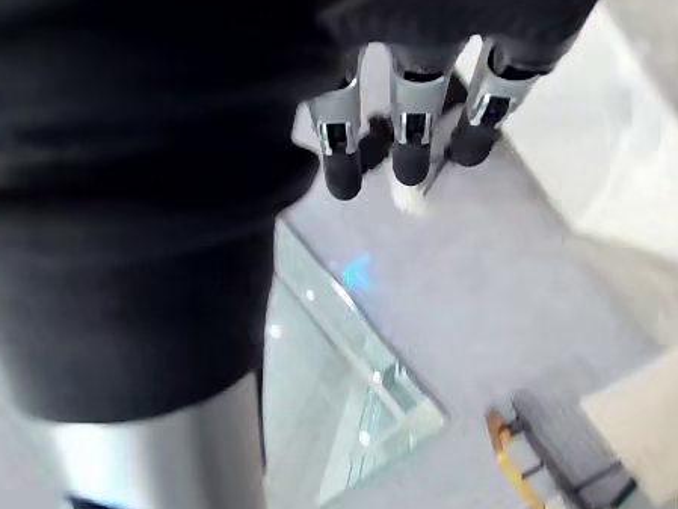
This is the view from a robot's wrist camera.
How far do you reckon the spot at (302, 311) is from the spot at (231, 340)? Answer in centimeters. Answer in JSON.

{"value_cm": 64.2}

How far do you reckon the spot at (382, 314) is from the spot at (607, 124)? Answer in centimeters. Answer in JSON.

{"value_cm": 37.7}

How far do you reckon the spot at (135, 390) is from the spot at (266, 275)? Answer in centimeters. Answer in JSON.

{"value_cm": 2.6}

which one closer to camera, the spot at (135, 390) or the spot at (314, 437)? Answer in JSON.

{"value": "spot at (135, 390)"}

